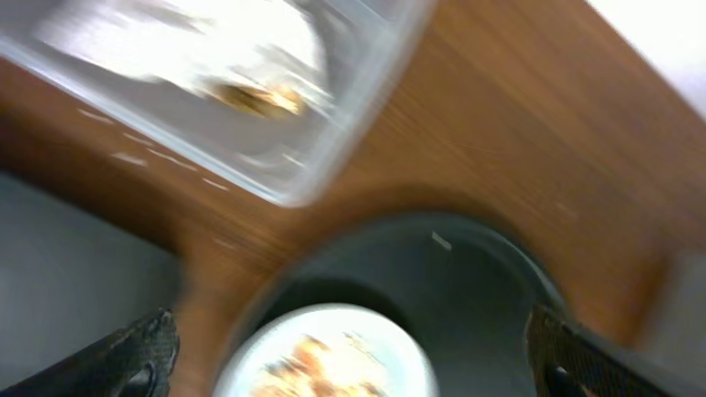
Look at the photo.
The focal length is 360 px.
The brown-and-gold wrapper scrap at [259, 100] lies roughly 9 inches from the fingertips.
